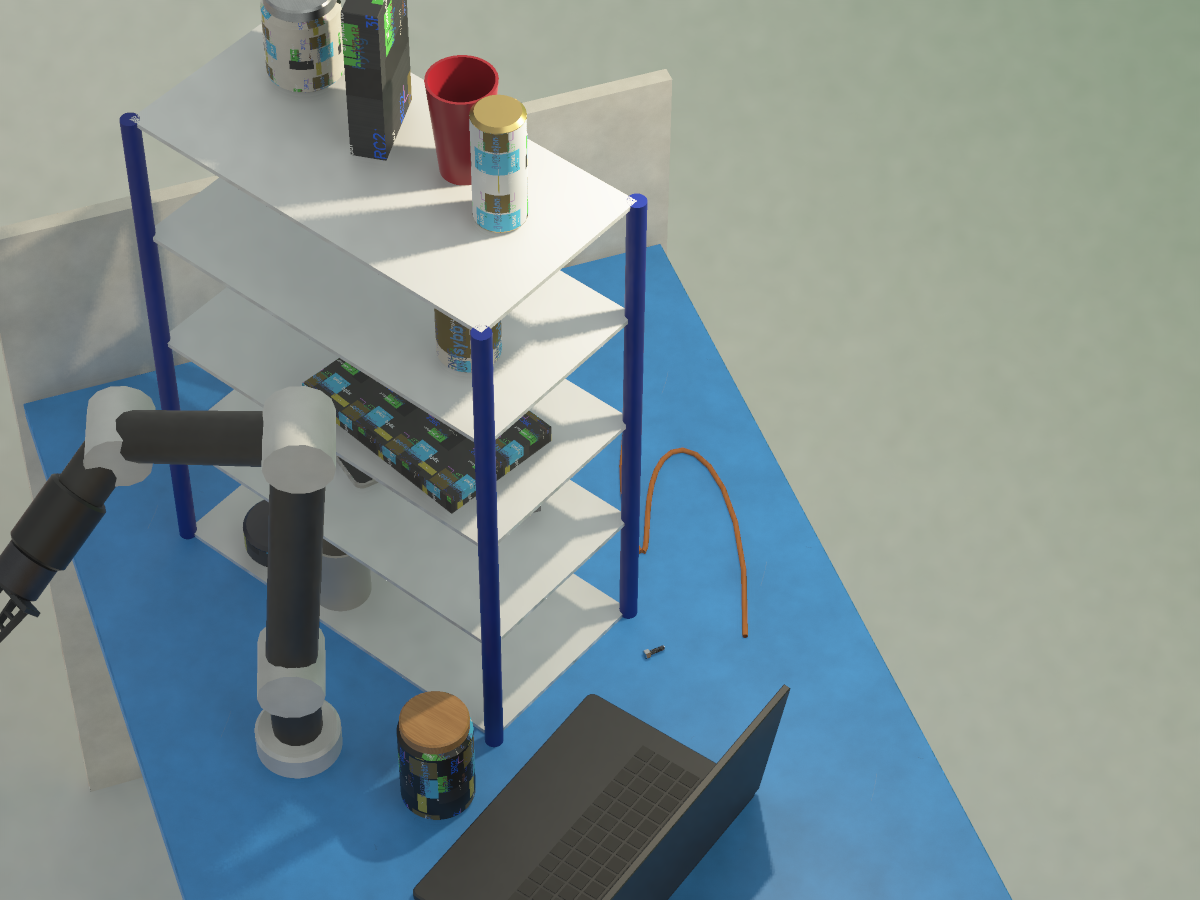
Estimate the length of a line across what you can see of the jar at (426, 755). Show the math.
Real size ≈ 7.7 cm
Edges: (398, 757), (473, 754)
Size in the image = √((473 − 398)² + (757 − 754)²) = 75 px
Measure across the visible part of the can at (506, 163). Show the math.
Real size ≈ 5.2 cm
Edges: (471, 164), (527, 163)
Size in the image = √((527 − 471)² + (164 − 163)²) = 56 px
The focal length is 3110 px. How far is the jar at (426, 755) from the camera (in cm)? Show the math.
Distance = focal length × real size / size in the image = 3110 × 7.7 / 75 = 319.3 cm
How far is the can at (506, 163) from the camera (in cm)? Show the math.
Distance = focal length × real size / size in the image = 3110 × 5.2 / 56 = 288.8 cm
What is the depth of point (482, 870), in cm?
319.7
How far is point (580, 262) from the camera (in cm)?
381.2
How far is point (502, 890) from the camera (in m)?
3.181
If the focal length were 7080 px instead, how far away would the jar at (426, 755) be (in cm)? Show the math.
Distance = focal length × real size / size in the image = 7080 × 7.7 / 75 = 726.9 cm
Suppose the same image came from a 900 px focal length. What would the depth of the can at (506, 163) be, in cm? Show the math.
Distance = focal length × real size / size in the image = 900 × 5.2 / 56 = 83.6 cm
